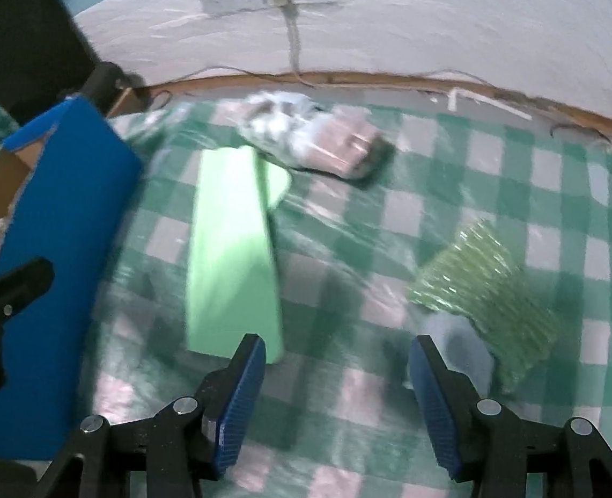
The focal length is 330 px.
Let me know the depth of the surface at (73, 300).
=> 9.2 in
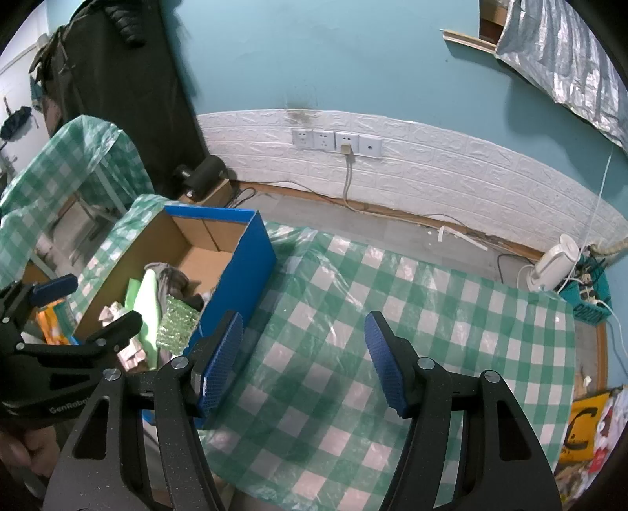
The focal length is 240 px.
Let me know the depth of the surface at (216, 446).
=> 8.9 in
